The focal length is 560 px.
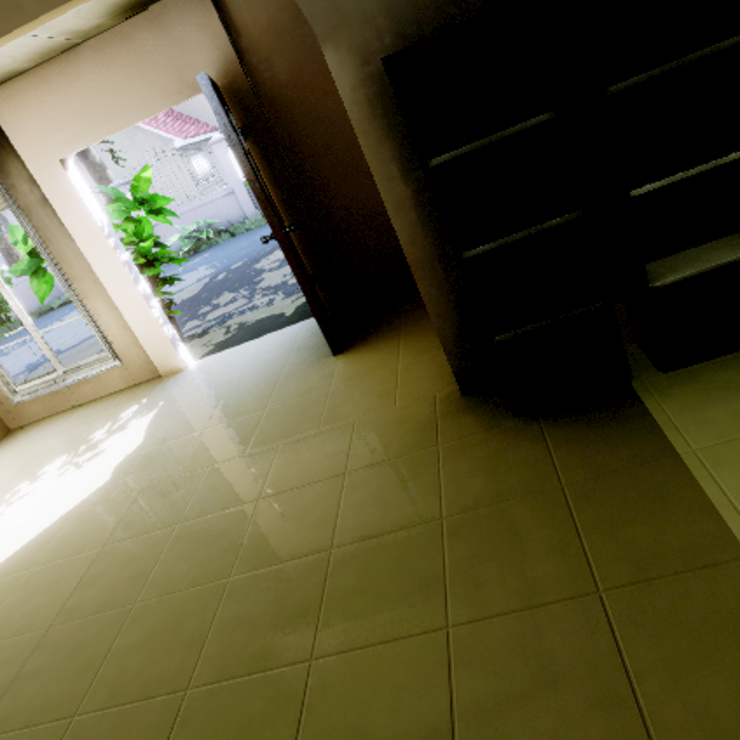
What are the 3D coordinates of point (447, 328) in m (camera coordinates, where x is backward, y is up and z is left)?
(-2.89, 0.22, -0.41)

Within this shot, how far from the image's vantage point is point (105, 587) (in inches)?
115

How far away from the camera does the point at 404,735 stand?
5.46 ft

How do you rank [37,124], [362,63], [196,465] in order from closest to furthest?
[362,63], [196,465], [37,124]

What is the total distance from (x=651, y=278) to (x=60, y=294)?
19239 mm

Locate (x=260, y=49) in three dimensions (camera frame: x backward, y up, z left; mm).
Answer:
(-4172, 2468, 833)

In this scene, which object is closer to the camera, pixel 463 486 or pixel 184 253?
pixel 463 486

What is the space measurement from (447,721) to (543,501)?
85 centimetres

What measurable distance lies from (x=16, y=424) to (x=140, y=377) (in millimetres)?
1557

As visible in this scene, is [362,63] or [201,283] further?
[201,283]

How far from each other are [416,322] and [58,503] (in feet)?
9.23

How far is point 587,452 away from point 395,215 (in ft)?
4.50

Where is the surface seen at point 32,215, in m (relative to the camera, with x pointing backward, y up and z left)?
(-4.96, 1.37, 2.96)

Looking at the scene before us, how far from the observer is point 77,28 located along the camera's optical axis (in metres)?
3.91

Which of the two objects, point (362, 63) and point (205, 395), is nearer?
point (362, 63)

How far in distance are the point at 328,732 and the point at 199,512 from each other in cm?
164

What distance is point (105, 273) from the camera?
5.13 metres

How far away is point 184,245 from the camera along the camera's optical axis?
1671 centimetres

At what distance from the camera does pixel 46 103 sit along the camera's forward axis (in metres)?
4.46

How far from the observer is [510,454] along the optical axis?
8.16ft

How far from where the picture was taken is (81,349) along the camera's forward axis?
10.3 metres

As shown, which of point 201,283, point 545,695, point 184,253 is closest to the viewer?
point 545,695

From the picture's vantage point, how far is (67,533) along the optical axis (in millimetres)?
3593
